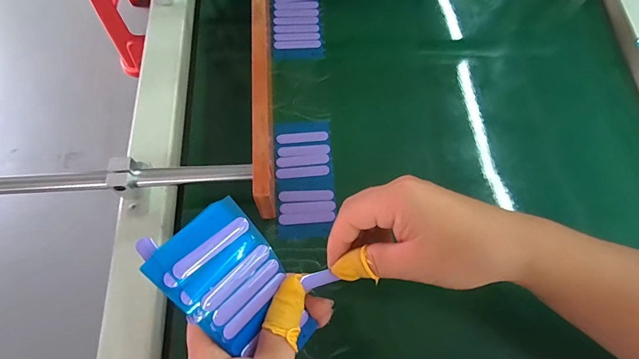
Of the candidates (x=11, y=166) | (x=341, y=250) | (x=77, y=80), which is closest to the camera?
(x=341, y=250)

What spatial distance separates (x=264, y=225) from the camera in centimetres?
34.6

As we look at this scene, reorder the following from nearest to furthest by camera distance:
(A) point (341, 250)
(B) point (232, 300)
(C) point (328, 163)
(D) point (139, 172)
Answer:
(B) point (232, 300) < (A) point (341, 250) < (D) point (139, 172) < (C) point (328, 163)

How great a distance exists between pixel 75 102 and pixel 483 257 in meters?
1.505

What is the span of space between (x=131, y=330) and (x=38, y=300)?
135.3 centimetres

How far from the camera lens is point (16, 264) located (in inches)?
50.10

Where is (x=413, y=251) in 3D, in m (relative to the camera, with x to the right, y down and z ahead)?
(0.057, 0.044, 0.226)

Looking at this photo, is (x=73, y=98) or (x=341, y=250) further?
(x=73, y=98)

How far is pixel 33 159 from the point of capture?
1.255 metres

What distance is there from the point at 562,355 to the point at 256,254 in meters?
0.305

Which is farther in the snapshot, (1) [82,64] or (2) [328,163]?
(1) [82,64]

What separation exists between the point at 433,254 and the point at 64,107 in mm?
1509

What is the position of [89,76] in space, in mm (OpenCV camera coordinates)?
(-822, -368, 1359)

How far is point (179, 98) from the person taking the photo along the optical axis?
386 mm

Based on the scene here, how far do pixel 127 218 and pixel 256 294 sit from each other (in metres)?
0.163

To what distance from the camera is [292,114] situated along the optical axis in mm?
386

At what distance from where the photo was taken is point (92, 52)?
1375 mm

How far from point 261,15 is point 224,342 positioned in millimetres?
281

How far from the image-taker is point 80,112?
1316 millimetres

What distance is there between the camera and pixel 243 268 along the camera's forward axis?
231 mm

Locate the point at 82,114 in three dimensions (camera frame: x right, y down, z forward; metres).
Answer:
(-0.813, -0.222, 1.307)

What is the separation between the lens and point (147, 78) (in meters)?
0.384

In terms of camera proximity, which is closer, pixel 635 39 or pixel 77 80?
pixel 635 39
